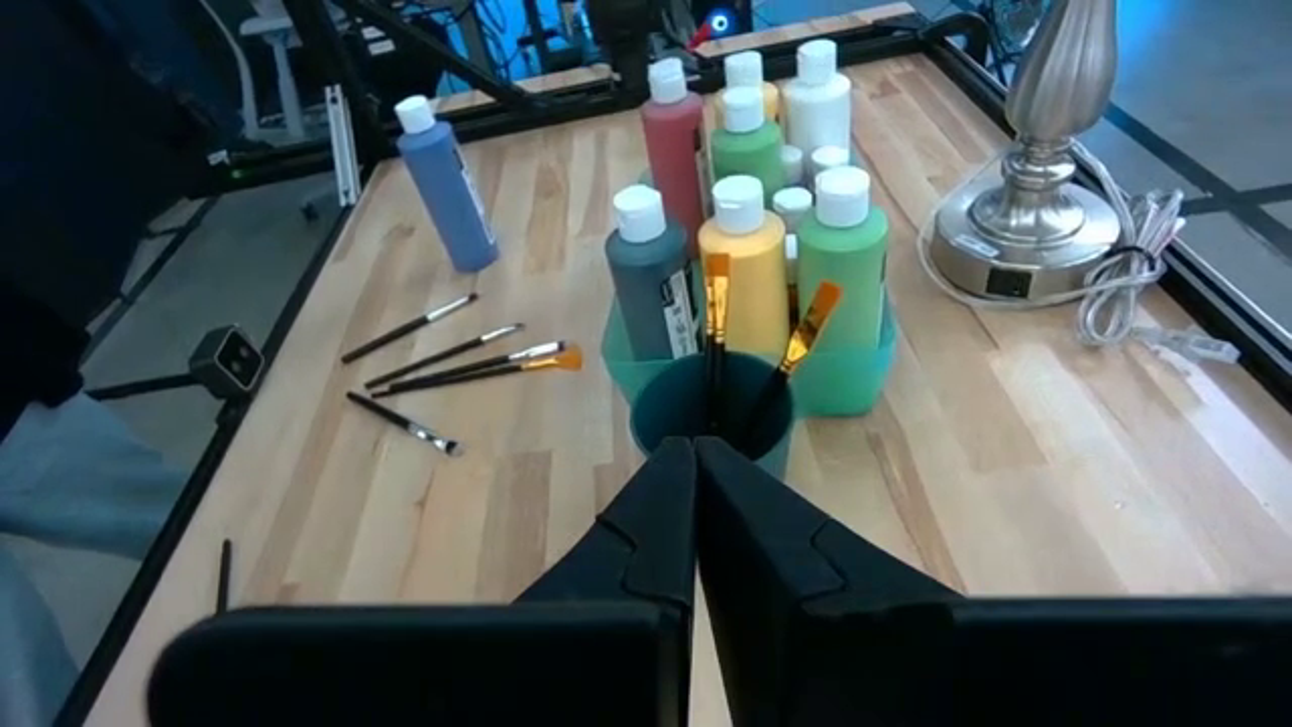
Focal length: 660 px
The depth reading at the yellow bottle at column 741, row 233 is 359mm.
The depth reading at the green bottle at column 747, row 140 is 447mm.
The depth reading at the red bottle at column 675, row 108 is 501mm.
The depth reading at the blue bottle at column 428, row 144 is 555mm.
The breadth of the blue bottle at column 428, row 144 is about 45mm.
